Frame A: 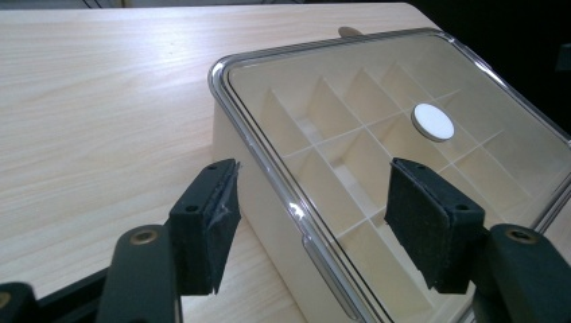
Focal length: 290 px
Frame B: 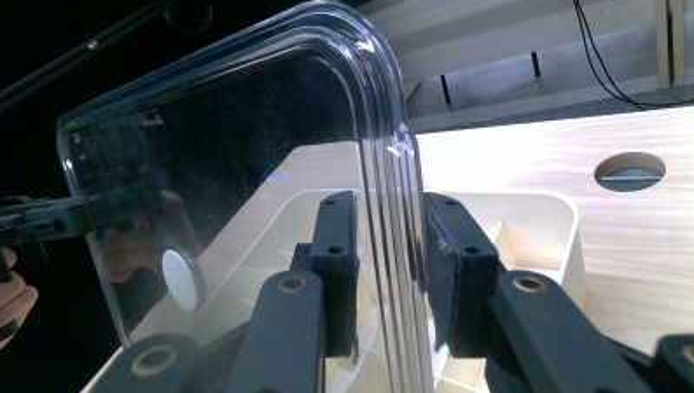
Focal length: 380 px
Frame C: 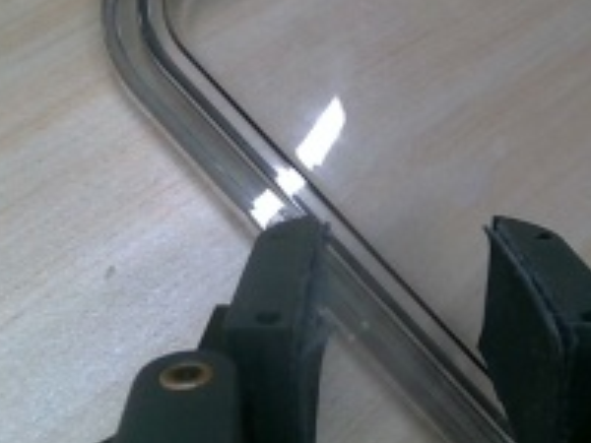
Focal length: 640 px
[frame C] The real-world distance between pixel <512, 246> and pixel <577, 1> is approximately 10.5cm.
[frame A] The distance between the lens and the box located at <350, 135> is 24.2cm.
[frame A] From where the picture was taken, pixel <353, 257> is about 21.5cm away.
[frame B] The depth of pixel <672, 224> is 26.8cm.
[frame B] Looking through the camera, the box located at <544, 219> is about 26.2cm away.
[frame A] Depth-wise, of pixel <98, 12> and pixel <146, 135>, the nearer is pixel <146, 135>.
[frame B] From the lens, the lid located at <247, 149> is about 18.4cm away.
